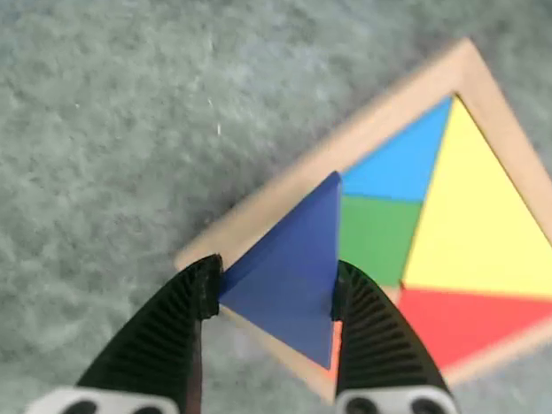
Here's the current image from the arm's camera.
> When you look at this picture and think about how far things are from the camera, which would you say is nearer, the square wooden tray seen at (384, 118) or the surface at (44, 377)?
The square wooden tray seen at (384, 118)
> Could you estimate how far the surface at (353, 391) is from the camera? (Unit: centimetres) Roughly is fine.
8 centimetres
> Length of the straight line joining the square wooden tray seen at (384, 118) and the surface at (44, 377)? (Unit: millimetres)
193 millimetres
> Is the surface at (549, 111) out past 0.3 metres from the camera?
No
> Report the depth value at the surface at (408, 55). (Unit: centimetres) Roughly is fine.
12 centimetres
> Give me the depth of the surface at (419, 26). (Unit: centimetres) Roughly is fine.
12 centimetres
